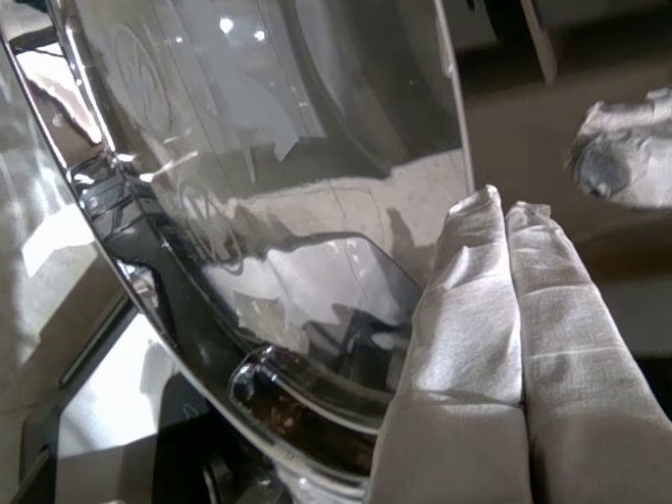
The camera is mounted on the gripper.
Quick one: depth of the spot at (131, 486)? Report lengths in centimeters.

67.9 cm

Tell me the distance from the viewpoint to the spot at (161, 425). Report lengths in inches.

27.2 in

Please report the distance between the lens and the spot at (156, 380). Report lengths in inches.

26.8 in

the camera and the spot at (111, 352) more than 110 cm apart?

no

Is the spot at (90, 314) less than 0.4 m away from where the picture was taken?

no

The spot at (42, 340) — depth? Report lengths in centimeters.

85.8 cm

